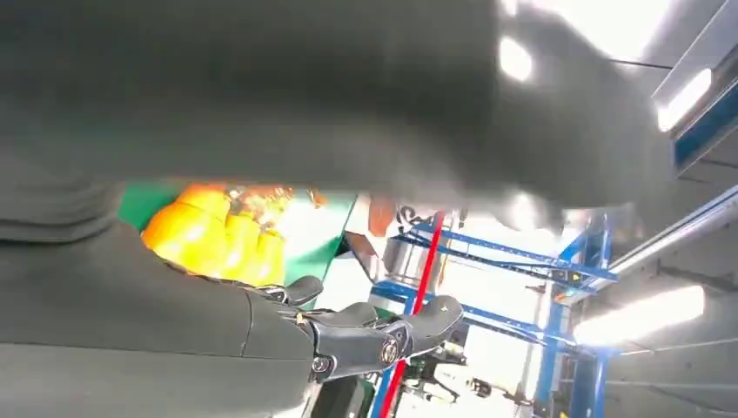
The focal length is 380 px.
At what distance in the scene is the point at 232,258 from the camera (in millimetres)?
446

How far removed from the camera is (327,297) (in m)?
0.969

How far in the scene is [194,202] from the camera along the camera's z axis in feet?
1.290

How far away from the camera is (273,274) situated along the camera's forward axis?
0.537 metres

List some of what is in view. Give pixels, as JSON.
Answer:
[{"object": "bottles", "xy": [209, 239]}]
